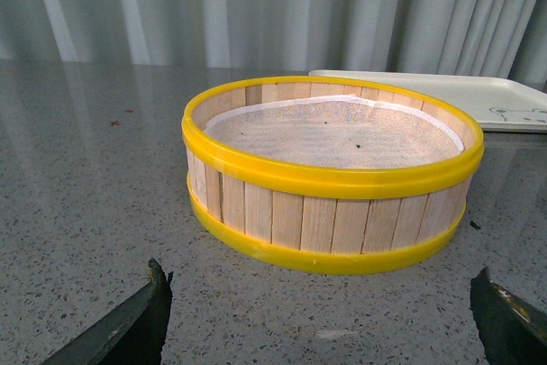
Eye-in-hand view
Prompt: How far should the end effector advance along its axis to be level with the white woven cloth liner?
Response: around 25.4 cm

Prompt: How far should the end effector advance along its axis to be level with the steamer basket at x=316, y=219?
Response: around 8.8 cm

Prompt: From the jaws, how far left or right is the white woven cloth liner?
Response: 4.7 cm to the right

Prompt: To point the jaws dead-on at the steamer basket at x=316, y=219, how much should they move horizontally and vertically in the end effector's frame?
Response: 0.8 cm to the right / 3.0 cm down

